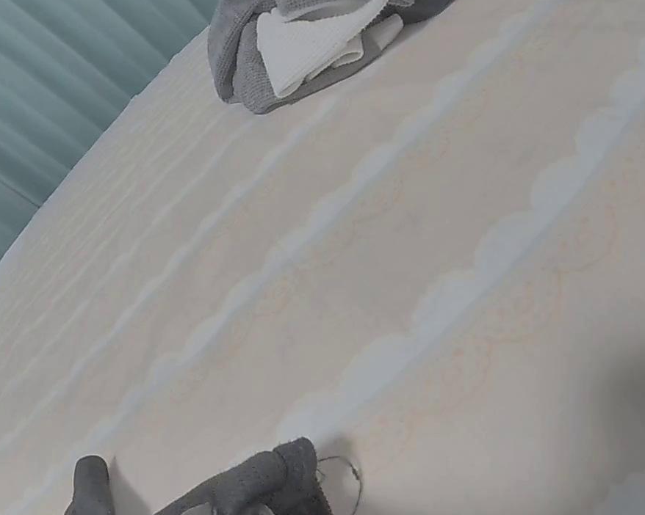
The point at x=15, y=108 or the point at x=341, y=256, which one's closer? -> the point at x=341, y=256
As seen in the photo, which lies farther from the camera: the point at x=238, y=332 or the point at x=529, y=301? -> the point at x=238, y=332
depth of the point at x=63, y=268
Give it in centimetres. -> 39.0 centimetres
Distance of the point at x=430, y=266 from the lens (centimetres)? -> 13.4 centimetres
From the camera, how far is the point at x=5, y=232 (centimetres)? -> 130.8 centimetres
What's the straight distance from the point at x=238, y=332 over to the point at x=63, y=268 (centimetres)? -> 35.7 centimetres
